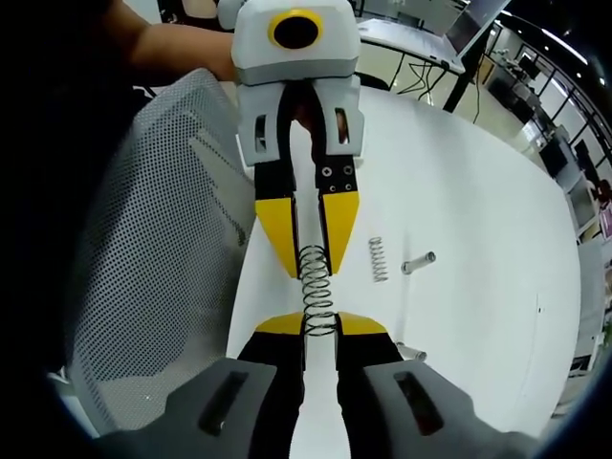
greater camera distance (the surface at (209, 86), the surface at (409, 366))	the surface at (209, 86)
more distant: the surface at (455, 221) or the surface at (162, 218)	the surface at (455, 221)
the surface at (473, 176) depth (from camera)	297 mm
